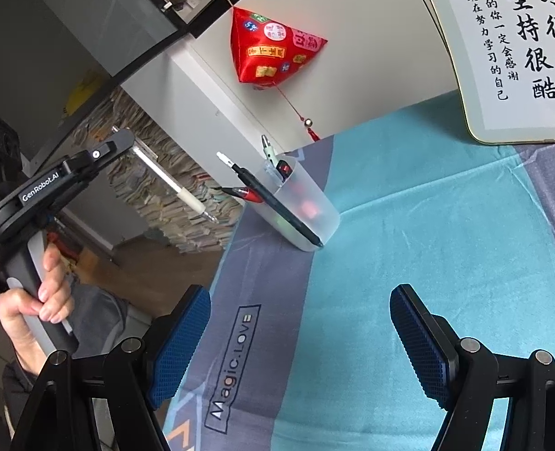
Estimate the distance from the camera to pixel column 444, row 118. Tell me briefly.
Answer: Looks like 30.7 centimeters.
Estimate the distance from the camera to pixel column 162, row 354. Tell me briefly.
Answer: Looks like 7.4 centimeters.
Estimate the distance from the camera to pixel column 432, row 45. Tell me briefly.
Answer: Looks like 42.7 centimeters.
